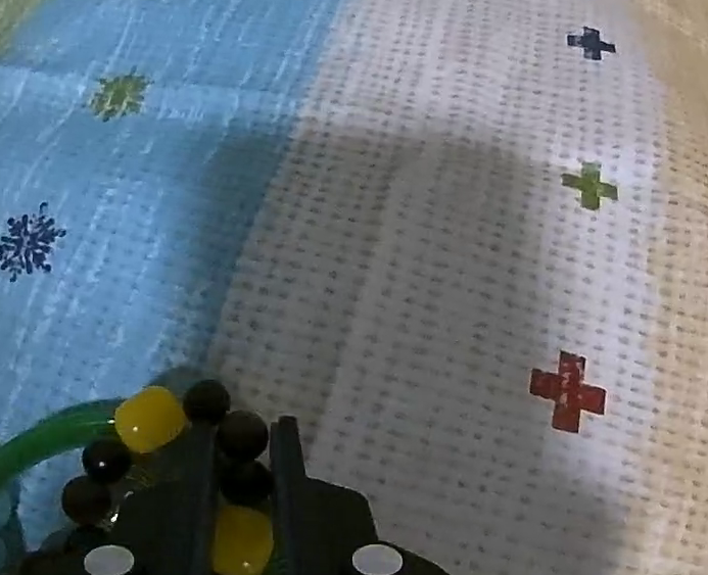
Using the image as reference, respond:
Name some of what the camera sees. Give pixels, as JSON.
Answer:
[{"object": "dark-and-yellow bead bracelet", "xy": [147, 423]}]

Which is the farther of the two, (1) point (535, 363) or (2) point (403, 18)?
(2) point (403, 18)

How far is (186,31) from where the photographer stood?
18.8 cm

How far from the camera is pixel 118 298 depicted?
0.476 feet

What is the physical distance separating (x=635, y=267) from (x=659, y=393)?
0.112 ft

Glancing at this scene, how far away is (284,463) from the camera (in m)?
0.10

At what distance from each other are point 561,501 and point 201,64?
15.7cm

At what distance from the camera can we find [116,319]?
14.3cm

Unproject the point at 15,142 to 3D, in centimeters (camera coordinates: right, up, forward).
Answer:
(-10.0, 4.5, 16.6)

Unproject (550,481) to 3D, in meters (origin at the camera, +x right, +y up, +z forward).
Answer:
(0.045, -0.042, 0.131)

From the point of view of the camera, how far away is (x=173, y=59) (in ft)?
0.60

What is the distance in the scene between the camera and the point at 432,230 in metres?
0.16

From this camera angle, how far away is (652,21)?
20.6cm

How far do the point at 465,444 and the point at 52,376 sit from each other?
0.10 metres

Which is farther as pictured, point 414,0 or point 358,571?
point 414,0

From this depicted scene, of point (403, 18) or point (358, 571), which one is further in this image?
point (403, 18)

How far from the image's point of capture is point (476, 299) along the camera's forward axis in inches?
5.85

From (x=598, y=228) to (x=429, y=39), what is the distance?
8.0cm
